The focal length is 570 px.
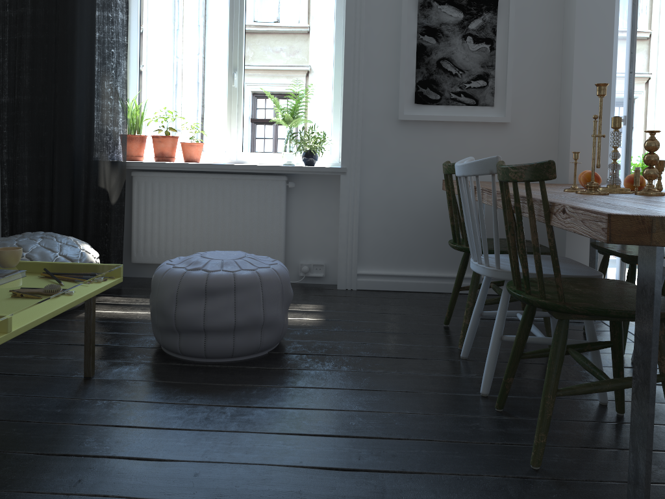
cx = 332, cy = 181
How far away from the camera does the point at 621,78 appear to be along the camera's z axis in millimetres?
18664

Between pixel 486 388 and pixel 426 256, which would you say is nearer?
pixel 486 388

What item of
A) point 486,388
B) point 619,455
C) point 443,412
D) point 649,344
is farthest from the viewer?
point 486,388

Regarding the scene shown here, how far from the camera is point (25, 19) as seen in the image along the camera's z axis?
11.4 feet

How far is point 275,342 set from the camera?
2.38 metres

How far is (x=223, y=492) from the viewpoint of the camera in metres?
1.39

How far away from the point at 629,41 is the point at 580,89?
0.45m

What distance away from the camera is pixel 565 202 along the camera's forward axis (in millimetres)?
1493

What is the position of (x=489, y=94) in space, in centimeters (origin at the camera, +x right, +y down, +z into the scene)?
(97, -54, 355)

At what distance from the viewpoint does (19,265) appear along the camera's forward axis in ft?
26.0

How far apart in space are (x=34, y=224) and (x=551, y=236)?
10.4 ft

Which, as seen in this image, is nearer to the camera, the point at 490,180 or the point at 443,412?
the point at 443,412

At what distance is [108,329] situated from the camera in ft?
8.67

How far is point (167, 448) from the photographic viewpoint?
5.21ft

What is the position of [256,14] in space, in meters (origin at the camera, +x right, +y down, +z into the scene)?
(-0.54, -1.19, 4.08)

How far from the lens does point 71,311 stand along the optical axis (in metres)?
2.93

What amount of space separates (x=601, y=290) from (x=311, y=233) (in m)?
2.23

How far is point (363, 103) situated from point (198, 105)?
1279 millimetres

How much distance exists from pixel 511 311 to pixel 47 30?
310cm

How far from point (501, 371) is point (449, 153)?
161cm

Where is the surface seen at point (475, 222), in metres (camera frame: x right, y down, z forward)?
(0.53, 0.15, 2.11)

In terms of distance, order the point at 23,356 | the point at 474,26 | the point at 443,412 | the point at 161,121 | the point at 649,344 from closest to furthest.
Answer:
1. the point at 649,344
2. the point at 443,412
3. the point at 23,356
4. the point at 474,26
5. the point at 161,121

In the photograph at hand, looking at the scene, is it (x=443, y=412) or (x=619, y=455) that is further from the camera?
(x=443, y=412)
